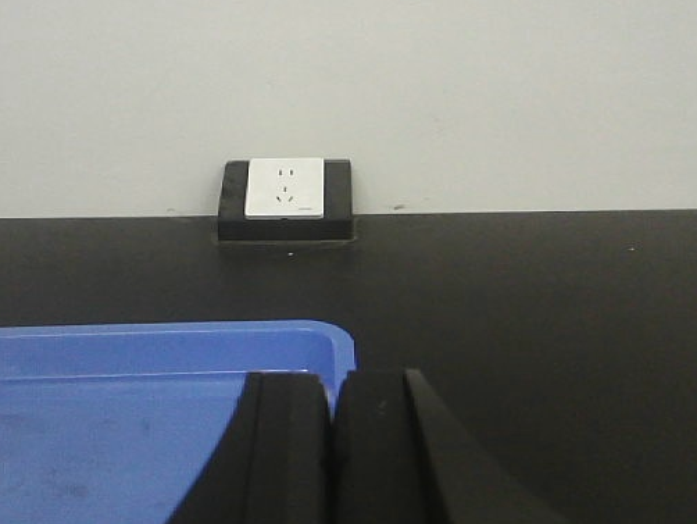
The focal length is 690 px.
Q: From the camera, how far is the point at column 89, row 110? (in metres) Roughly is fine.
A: 0.78 metres.
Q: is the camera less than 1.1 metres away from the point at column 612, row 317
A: Yes.
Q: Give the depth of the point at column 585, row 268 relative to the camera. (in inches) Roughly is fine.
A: 26 inches.
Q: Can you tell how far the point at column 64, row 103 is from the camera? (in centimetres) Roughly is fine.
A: 78 centimetres.
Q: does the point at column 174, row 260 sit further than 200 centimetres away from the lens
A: No.
